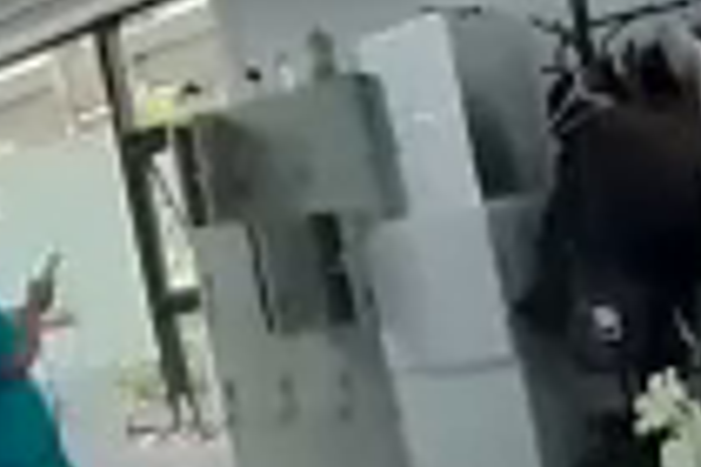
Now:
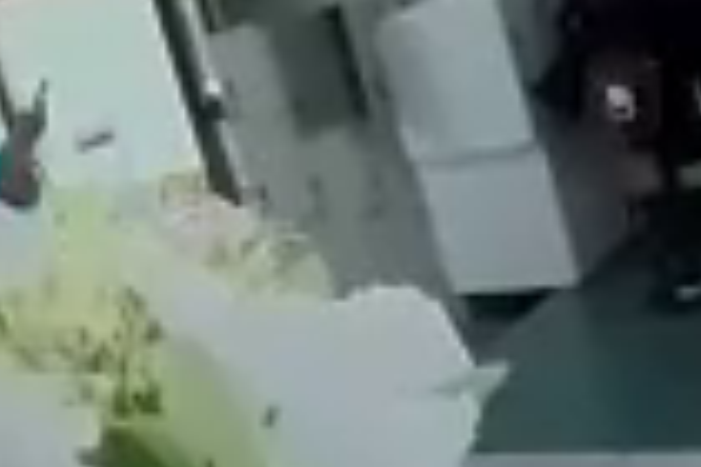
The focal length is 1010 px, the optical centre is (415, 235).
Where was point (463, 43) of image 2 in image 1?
[450, 257]
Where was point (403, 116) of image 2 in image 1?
[386, 322]
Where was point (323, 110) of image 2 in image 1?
[302, 311]
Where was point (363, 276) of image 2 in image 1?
out of view
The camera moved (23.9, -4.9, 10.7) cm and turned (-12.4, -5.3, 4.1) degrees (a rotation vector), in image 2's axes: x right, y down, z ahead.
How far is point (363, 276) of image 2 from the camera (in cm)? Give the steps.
Same point in image 1: out of view, so can't triangulate
Depth: about 369.8 cm
